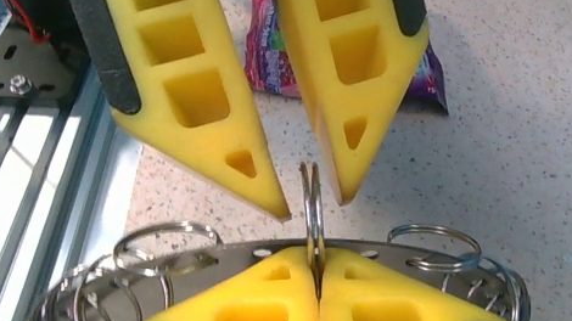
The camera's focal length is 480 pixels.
Question: how far in front of the tool tip is the purple snack pouch, along the approach
In centimeters, please.
Answer: 27.6

Question: Side of the purple snack pouch with respect to the end effector: left or right?
Answer: left

